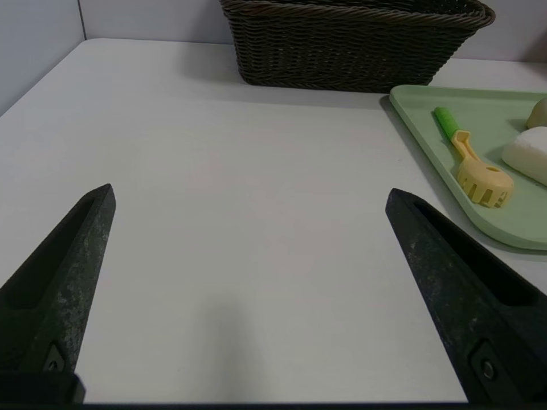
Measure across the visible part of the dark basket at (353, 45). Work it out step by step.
Actual span: about 24.7 cm
Edges: (234, 46), (460, 46)
Span in the image = 460 - 234 = 226 px
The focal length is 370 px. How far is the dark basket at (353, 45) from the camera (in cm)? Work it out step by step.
Depth = focal length * actual span / span in the image = 370 * 24.7 / 226 = 40.4 cm
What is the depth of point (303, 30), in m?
0.39
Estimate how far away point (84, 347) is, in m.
0.19
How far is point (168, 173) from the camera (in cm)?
31.0
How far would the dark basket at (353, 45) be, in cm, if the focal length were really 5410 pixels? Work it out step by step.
Depth = focal length * actual span / span in the image = 5410 * 24.7 / 226 = 591.3 cm
